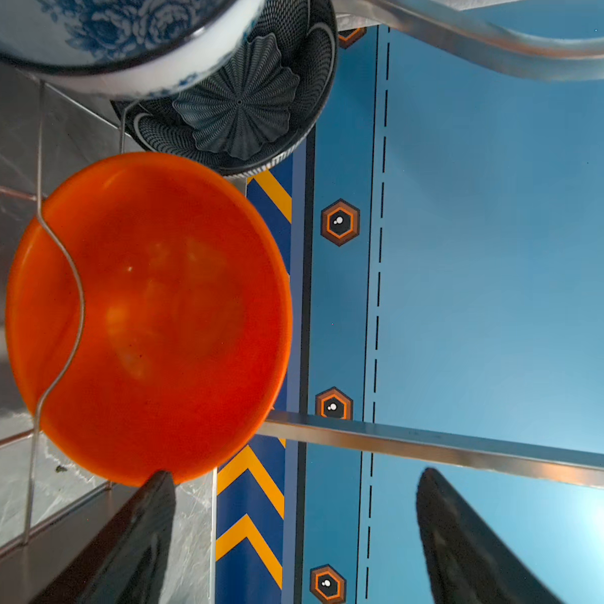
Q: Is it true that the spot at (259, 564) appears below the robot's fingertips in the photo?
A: yes
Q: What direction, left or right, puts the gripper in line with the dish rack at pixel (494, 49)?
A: right
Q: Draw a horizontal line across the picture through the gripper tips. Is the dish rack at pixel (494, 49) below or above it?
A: above
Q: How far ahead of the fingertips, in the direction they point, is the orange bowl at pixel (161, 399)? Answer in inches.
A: 1.9
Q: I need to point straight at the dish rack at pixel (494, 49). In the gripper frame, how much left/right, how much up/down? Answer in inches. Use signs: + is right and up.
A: 4.1, 4.6
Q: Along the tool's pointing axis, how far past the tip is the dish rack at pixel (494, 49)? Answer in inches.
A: 6.2
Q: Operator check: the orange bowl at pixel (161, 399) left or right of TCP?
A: left
